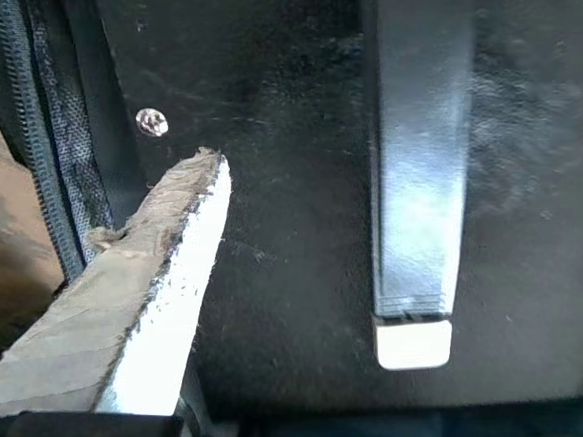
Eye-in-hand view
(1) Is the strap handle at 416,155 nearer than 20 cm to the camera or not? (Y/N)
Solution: Y
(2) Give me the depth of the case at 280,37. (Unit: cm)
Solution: approx. 13.9 cm
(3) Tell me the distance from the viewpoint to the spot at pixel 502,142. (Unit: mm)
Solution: approx. 148 mm
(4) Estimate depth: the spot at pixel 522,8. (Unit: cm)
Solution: approx. 13.0 cm
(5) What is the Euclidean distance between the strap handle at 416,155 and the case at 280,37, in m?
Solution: approx. 0.049 m
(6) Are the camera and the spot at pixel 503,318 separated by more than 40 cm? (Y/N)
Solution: N
